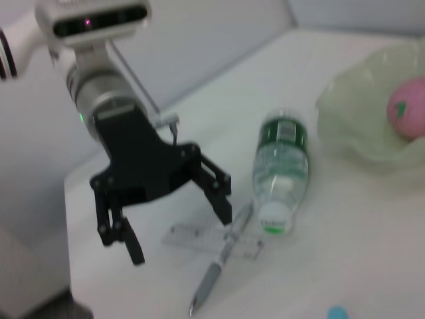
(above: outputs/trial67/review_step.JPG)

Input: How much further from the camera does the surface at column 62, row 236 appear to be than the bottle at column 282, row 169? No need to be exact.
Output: 48 cm
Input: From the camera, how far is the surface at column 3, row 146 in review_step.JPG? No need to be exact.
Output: 79 cm
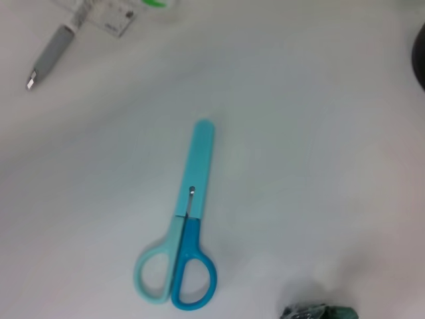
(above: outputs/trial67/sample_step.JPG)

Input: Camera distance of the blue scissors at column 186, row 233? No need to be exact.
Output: 26 cm
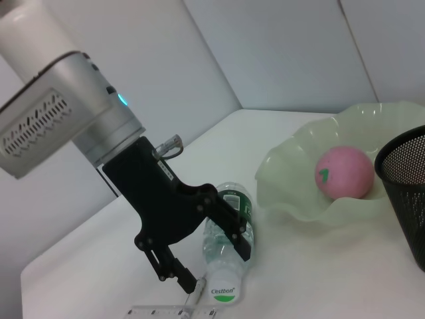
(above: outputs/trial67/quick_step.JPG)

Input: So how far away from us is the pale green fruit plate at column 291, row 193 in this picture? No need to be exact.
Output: 50 cm
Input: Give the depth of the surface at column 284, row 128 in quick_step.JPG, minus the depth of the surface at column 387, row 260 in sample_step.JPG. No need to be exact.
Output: 51 cm
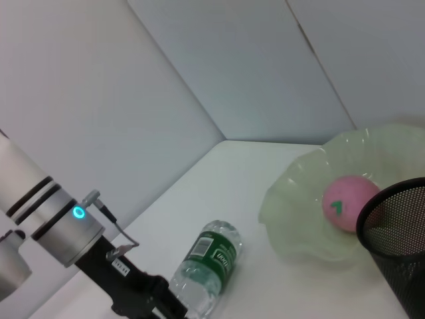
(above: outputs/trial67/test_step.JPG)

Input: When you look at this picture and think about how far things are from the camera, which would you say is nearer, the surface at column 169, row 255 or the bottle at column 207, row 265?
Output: The bottle at column 207, row 265
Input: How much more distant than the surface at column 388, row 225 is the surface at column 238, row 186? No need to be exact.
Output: 39 cm
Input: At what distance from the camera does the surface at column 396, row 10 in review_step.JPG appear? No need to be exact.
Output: 62 cm
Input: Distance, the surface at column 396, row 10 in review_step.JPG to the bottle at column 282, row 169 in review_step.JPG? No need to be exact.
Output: 37 cm
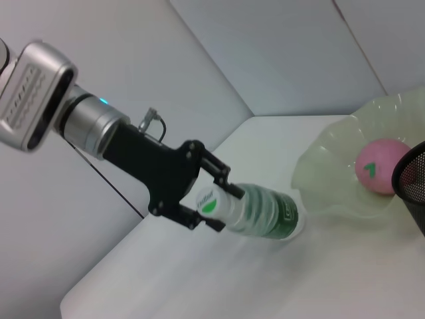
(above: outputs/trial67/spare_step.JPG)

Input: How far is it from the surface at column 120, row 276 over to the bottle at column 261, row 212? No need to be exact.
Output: 41 cm
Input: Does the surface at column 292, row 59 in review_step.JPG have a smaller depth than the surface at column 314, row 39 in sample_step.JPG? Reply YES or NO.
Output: NO
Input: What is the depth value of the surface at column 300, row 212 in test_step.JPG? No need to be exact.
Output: 53 cm
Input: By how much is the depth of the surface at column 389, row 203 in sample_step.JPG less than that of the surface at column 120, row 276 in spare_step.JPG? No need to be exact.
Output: 51 cm
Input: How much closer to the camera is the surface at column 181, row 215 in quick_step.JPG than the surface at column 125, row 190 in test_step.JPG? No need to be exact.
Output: 55 cm
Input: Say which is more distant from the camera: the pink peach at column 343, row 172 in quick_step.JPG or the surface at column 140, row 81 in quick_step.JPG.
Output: The surface at column 140, row 81 in quick_step.JPG
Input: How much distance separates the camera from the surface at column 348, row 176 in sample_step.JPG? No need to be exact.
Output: 26 cm
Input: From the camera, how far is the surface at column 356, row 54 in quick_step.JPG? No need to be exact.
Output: 60 cm
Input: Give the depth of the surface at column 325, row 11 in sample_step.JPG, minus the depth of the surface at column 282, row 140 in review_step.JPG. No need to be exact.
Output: -15 cm
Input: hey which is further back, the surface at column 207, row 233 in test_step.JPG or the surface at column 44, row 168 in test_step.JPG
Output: The surface at column 44, row 168 in test_step.JPG
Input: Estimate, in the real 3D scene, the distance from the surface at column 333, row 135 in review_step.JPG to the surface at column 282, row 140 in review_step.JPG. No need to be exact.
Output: 5 cm
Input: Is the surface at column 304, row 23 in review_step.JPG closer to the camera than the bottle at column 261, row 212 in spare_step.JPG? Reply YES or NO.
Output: NO
